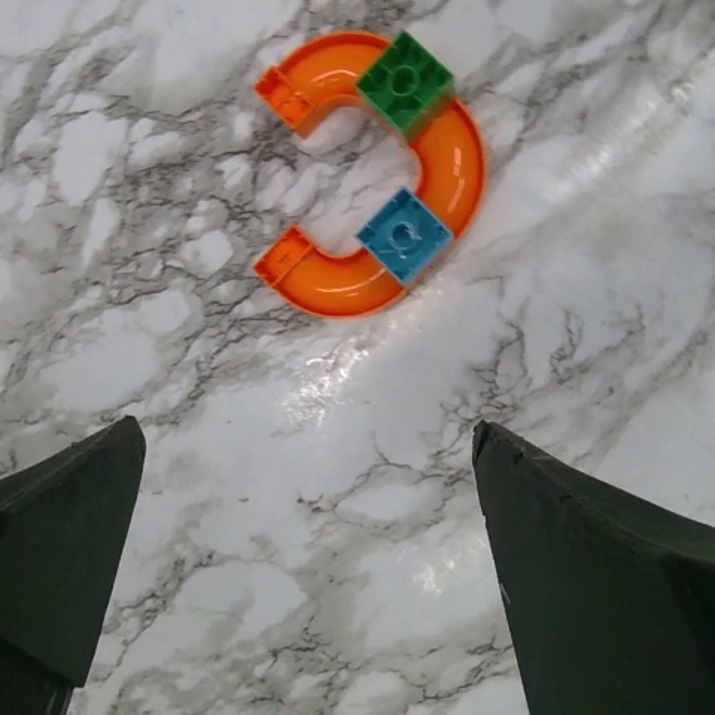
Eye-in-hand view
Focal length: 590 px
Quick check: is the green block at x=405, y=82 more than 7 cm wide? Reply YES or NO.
NO
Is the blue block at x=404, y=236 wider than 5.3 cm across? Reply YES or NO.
NO
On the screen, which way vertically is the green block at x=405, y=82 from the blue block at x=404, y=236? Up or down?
up
